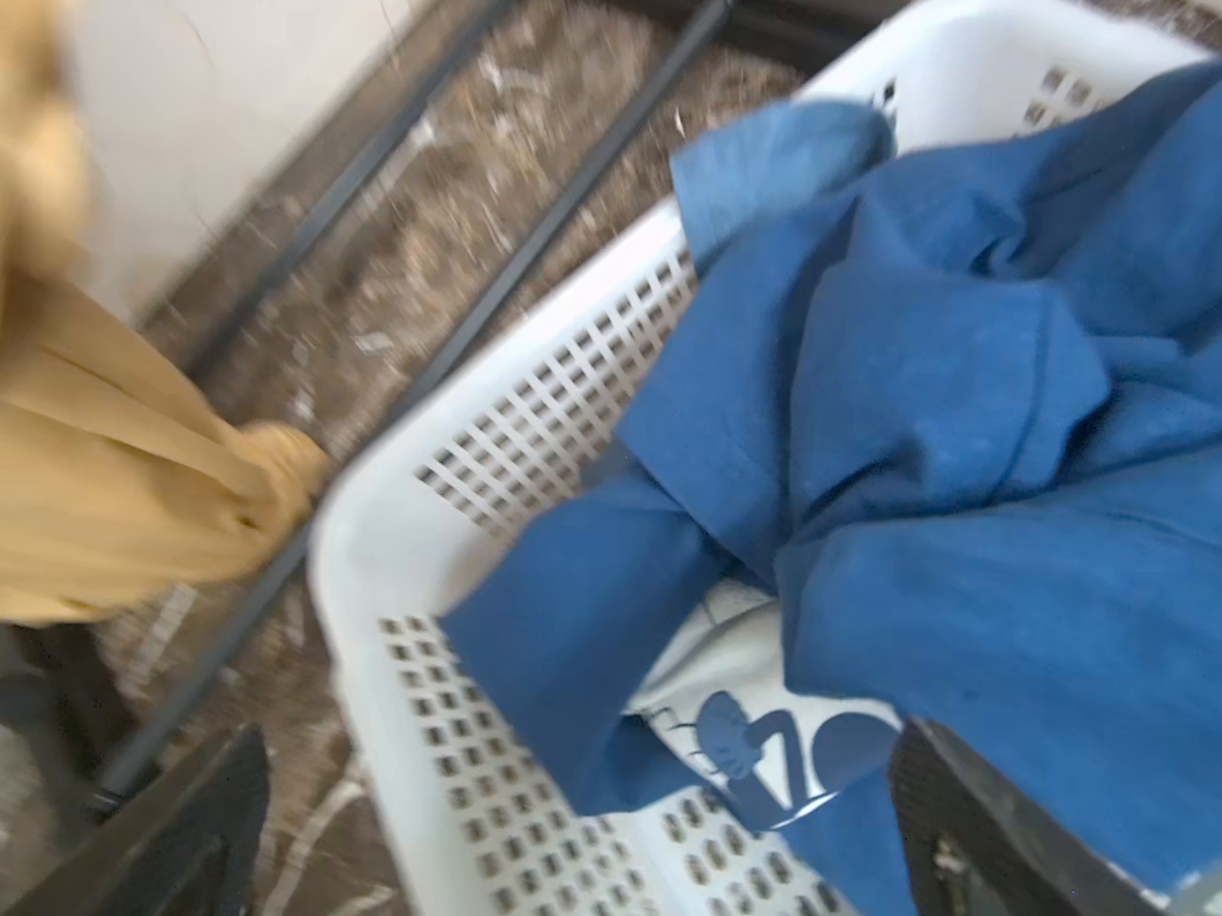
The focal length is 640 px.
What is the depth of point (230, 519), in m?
0.273
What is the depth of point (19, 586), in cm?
34.2
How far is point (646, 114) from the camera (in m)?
0.379
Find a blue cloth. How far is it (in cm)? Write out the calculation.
Position in the image: (793, 149)
Edge pixels: (681, 218), (863, 103)
Size in the image = √((863 - 681)² + (218 - 103)²) = 215 px
Actual size ≈ 8.0 cm
Depth = focal length × actual size / size in the image = 640 × 8.0 / 215 = 23.8 cm
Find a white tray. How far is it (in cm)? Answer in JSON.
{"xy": [535, 883], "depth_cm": 21.1}
